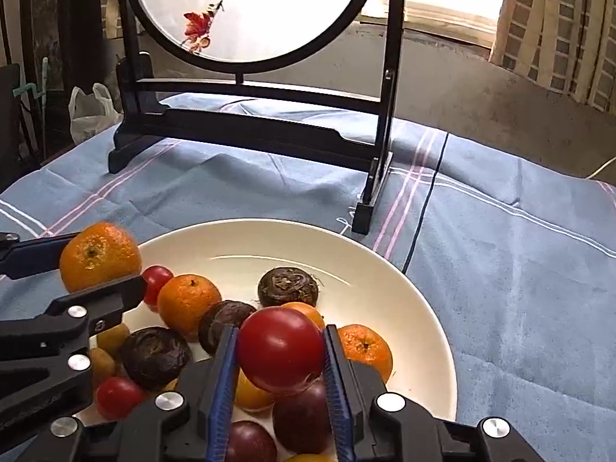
**What's the grasp width for the red tomato @ (x=280, y=346) (mm)? Number only.**
28

